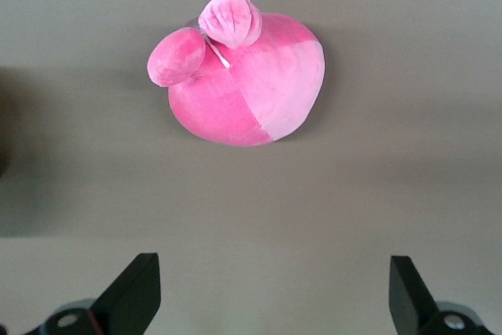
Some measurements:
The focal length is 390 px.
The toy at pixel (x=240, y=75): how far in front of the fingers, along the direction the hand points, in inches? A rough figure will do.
Roughly 9 in ahead of the tips.

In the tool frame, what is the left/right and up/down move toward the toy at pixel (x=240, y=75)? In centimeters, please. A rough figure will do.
The gripper should go 5 cm left and 8 cm up.

